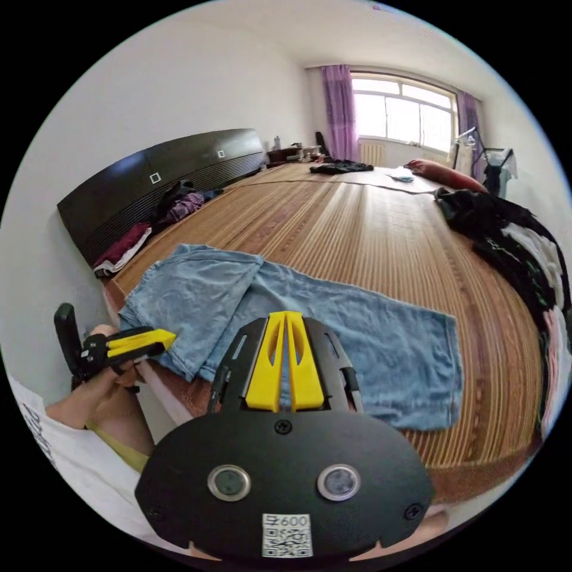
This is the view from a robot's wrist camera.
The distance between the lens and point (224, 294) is 27.9 cm.
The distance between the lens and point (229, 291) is 28.2 cm.
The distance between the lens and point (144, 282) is 36.1 cm.
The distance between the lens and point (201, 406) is 17.9 cm.
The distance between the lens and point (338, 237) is 38.6 cm.
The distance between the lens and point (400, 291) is 25.2 cm.
